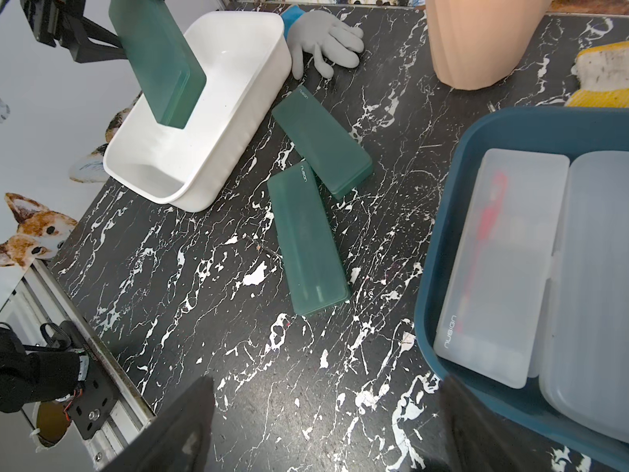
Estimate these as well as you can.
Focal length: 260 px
Q: depth from camera for the blue tub at <443, 229>
Report lengths in mm.
A: Approximately 239 mm
Q: depth from camera for the surface at <498, 288>
Report lengths in mm.
A: Approximately 222 mm
Q: depth from camera for the surface at <318, 142>
Report lengths in mm.
A: Approximately 388 mm
